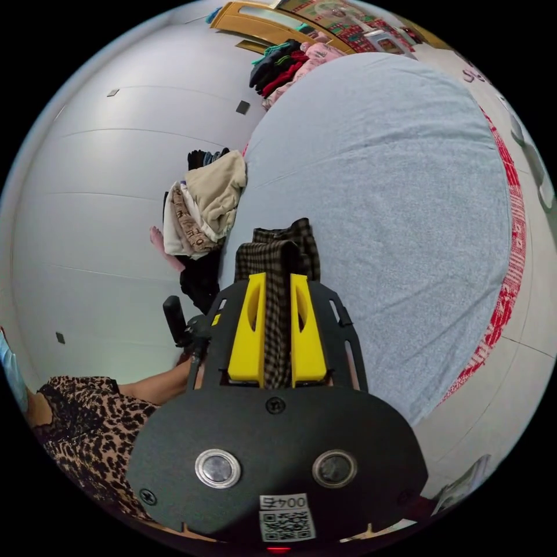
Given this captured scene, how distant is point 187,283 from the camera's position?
78.2 cm

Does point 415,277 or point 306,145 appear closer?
point 415,277

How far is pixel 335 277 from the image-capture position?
212 millimetres

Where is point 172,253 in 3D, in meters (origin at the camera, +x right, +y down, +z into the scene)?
(-0.492, -0.134, 0.644)

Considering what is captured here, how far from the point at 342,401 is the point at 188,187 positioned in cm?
92.0

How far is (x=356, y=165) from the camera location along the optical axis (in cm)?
18.4

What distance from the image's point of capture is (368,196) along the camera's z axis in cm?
17.1

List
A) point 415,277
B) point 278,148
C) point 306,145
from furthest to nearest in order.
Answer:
point 278,148
point 306,145
point 415,277

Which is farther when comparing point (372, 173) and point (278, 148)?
point (278, 148)

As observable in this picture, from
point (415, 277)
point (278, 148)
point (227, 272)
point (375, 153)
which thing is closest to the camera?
point (415, 277)

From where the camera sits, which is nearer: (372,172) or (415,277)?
(415,277)

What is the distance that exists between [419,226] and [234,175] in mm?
786

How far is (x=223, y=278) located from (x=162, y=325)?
2.836 feet

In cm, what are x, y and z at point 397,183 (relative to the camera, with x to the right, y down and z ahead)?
(13.8, -11.5, 13.6)

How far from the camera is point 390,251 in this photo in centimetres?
14.8

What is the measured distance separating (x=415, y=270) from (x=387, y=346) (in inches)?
3.26

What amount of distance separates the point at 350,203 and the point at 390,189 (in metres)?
0.061

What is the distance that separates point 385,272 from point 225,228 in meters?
0.752

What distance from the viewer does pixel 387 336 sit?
0.142m

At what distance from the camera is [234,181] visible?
620 millimetres

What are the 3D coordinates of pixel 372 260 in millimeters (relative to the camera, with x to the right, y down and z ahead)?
(109, -26, 167)

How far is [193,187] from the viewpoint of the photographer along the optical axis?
2.099ft

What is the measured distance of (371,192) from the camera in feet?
0.550
